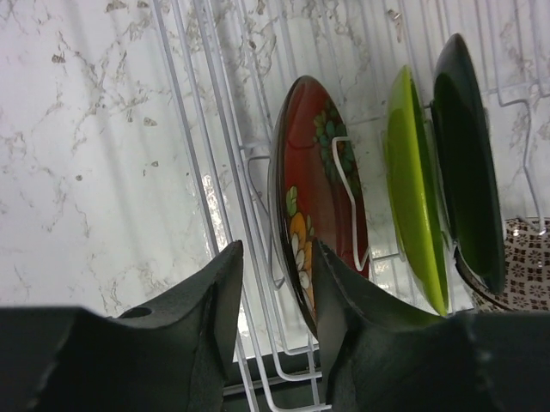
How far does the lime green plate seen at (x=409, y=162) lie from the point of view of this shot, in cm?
Roughly 14.8 cm
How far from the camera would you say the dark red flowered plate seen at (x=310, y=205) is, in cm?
Roughly 16.7 cm
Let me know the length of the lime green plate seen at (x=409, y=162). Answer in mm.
Roughly 117 mm
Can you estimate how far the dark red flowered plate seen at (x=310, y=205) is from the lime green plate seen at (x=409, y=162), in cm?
Roughly 5.0 cm
